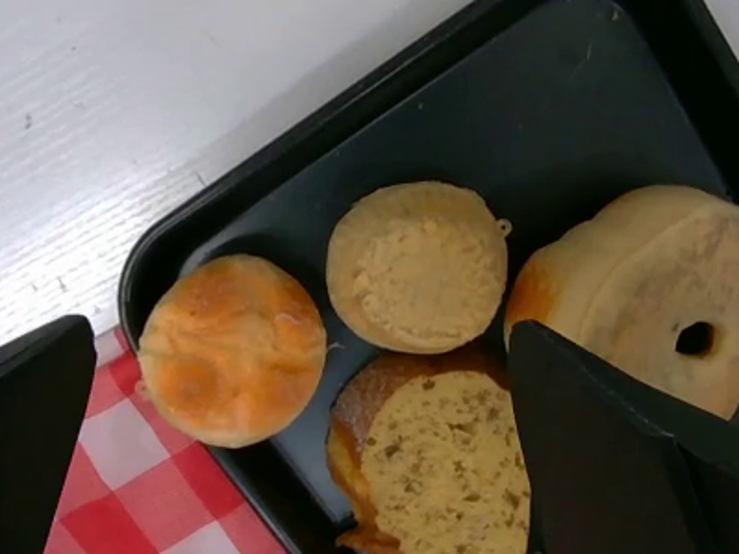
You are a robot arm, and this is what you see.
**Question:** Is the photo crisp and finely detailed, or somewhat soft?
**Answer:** Somewhat soft

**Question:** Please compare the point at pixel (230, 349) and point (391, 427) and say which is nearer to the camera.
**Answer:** The point at pixel (230, 349).

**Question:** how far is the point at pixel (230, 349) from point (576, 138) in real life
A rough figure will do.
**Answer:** 16 cm.

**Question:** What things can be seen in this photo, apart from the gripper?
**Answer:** Bread-like items, a dark tray, a checkered cloth and a white surface

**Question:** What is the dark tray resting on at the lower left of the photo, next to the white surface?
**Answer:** It is resting on a red and white checkered cloth.

